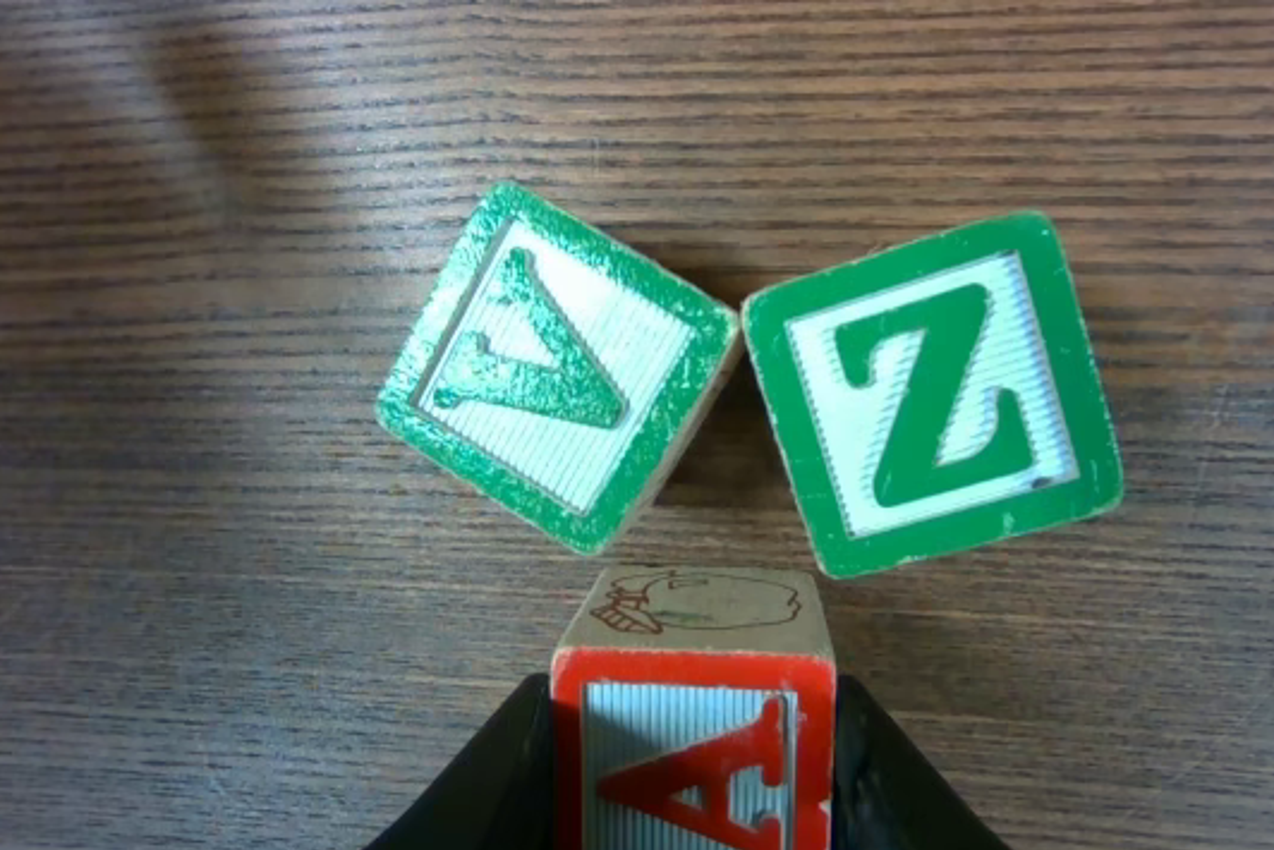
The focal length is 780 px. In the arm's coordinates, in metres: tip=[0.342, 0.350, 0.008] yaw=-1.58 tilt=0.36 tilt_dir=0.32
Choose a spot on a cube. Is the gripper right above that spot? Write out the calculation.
Cube: at (923, 343)
Going straight down, the gripper lands at: (692, 713)
Gap right in the picture ≈ 0.024 m
Gap up in the picture ≈ 0.045 m
Picture right, in the arm's axes = (cos(yaw), sin(yaw)) = (cos(-1.58), sin(-1.58)) = (-0.009, -1.000)
Picture up, in the arm's axes = (-sin(yaw), cos(yaw)) = (1.000, -0.009)
Move = gap right * picture right + gap up * picture up = 0.024 * (-0.009, -1.000) + 0.045 * (1.000, -0.009) = (0.045, -0.024) m
Target = tip + move = (0.342, 0.350) + (0.045, -0.024) = (0.387, 0.326) m
Length of the move = sqrt(0.045^2 + (-0.024)^2) = 0.051 m
Lined up (within 0.02 m)? 0.051 >= 0.02, so no
